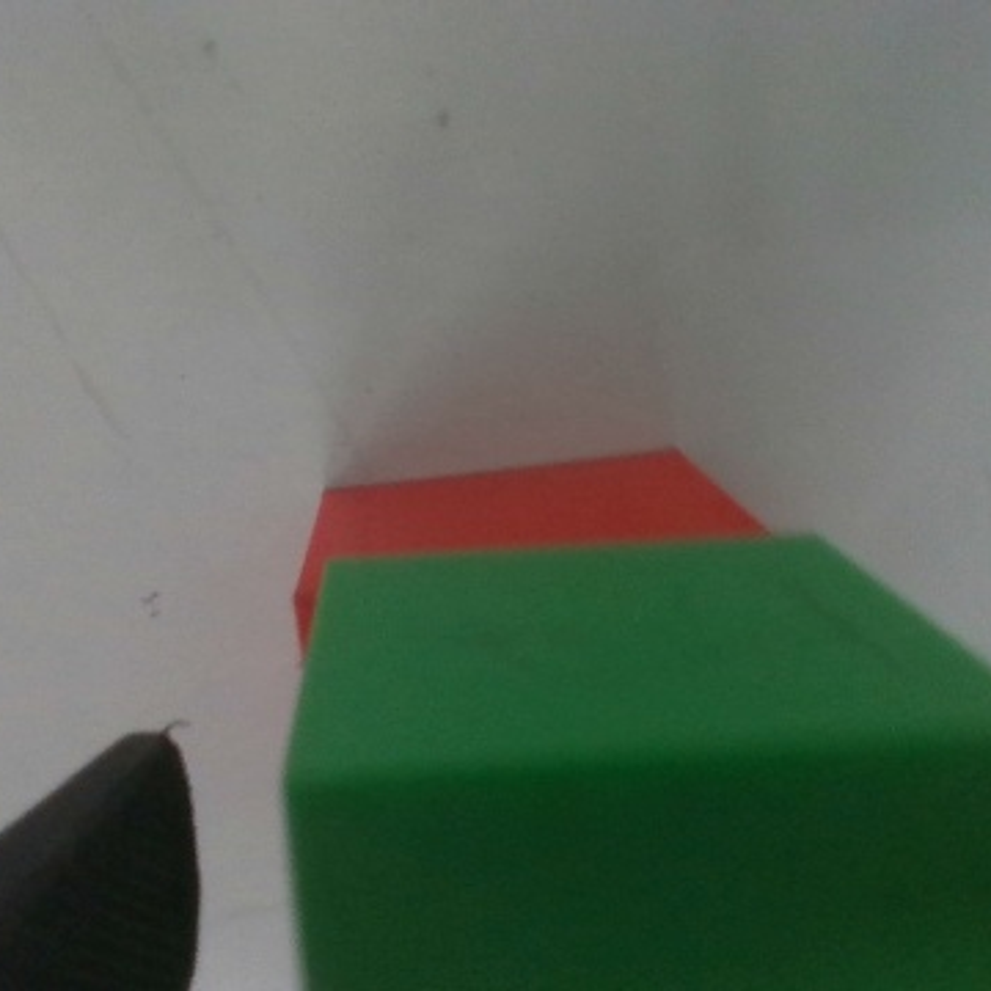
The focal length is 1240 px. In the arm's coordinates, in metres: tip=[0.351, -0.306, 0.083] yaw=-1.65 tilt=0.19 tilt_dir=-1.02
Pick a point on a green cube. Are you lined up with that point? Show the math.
Green cube: at (670, 758)
Where the gripper would land: (489, 603)
Gap right in the image: about 0.001 m
Gap up in the image: about 0.021 m, after correcting for the viewing angle (in raw pixels, the point is below the landing spot)
Image right, in the arm's axes = (cos(yaw), sin(yaw)) = (cos(-1.65), sin(-1.65)) = (-0.079, -0.997)
Image up, in the arm's axes = (-sin(yaw), cos(yaw)) = (0.997, -0.079)
Move = gap right * image right + gap up * image up = 0.001 * (-0.079, -0.997) + 0.021 * (0.997, -0.079) = (0.021, -0.003) m
Goal = tip + move = (0.351, -0.306) + (0.021, -0.003) = (0.372, -0.309) m
Distance to move = sqrt(0.021^2 + (-0.003)^2) = 0.021 m
Lined up (within 0.02 m)? 0.021 >= 0.02, so no
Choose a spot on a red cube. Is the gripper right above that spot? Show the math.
Red cube: at (518, 524)
Where the gripper would land: (489, 603)
Gap right in the image: about 0.003 m
Gap up in the image: about 0.016 m
Image right, in the arm's axes = (cos(yaw), sin(yaw)) = (cos(-1.65), sin(-1.65)) = (-0.079, -0.997)
Image up, in the arm's axes = (-sin(yaw), cos(yaw)) = (0.997, -0.079)
Move = gap right * image right + gap up * image up = 0.003 * (-0.079, -0.997) + 0.016 * (0.997, -0.079) = (0.016, -0.004) m
Goal = tip + move = (0.351, -0.306) + (0.016, -0.004) = (0.367, -0.310) m
Distance to move = sqrt(0.016^2 + (-0.004)^2) = 0.016 m
Lined up (within 0.02 m)? 0.016 < 0.02, so yes
